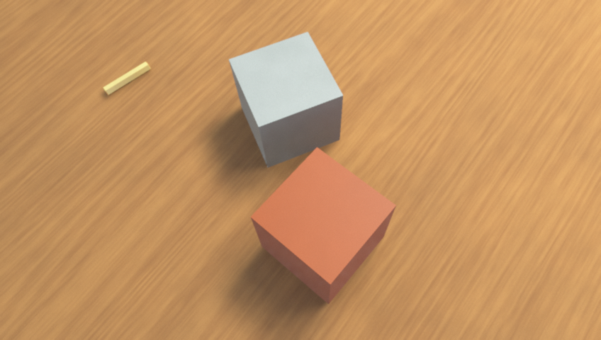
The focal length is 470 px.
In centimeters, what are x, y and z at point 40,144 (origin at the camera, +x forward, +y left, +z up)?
(32.6, 17.9, 1.7)

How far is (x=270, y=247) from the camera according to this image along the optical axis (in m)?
0.268

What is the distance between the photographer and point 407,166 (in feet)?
1.012

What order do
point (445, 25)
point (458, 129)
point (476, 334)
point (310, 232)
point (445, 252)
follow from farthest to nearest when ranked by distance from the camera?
point (445, 25), point (458, 129), point (445, 252), point (476, 334), point (310, 232)

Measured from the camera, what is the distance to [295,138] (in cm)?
29.3

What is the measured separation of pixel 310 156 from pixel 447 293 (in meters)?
0.113

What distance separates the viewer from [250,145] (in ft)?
1.048

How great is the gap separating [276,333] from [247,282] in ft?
0.111

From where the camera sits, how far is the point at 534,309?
26.6cm

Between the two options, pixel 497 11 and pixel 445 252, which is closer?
pixel 445 252

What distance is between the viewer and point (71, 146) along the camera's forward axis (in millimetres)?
324

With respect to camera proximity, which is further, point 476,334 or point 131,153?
point 131,153

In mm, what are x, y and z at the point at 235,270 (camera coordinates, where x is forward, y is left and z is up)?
(283, 39, -60)

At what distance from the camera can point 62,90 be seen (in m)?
0.345

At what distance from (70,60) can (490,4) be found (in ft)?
1.062

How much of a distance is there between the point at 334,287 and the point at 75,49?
10.65 inches

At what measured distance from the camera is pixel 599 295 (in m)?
0.269
